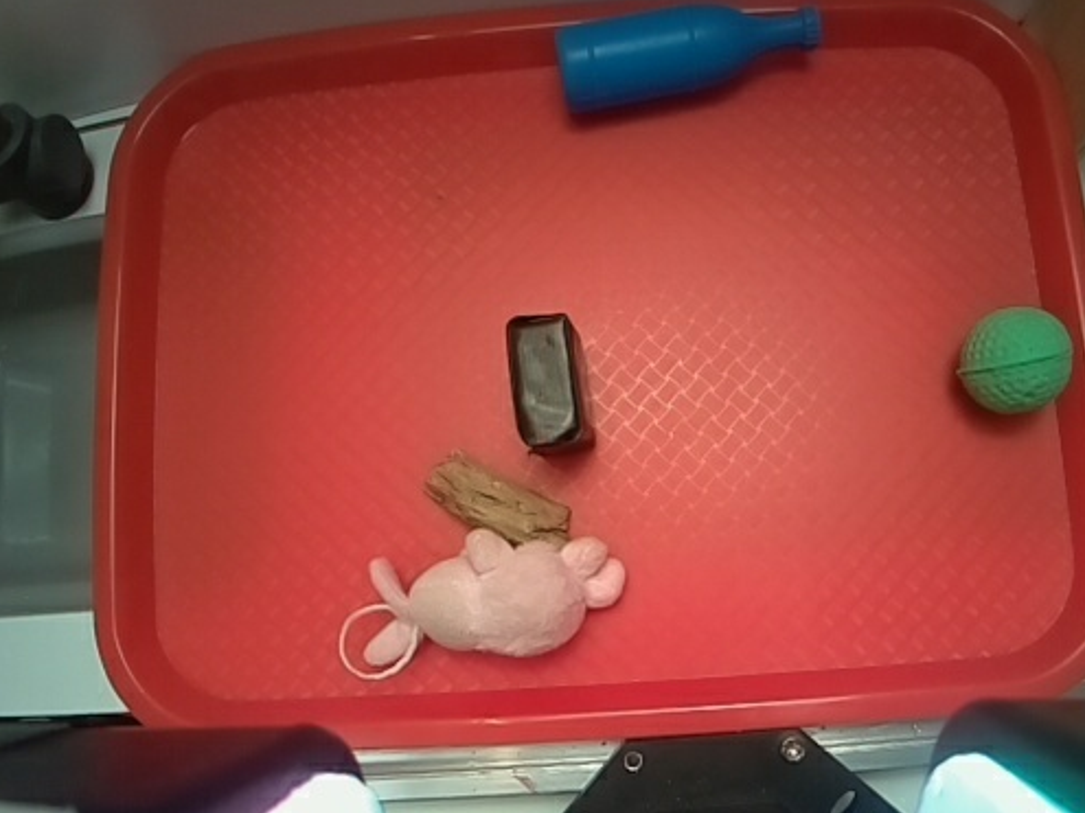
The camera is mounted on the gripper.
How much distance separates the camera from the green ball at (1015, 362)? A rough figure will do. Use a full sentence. The distance between the lens and the green ball at (1015, 362) is 27 cm.
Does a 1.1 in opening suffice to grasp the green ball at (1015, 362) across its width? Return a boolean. False
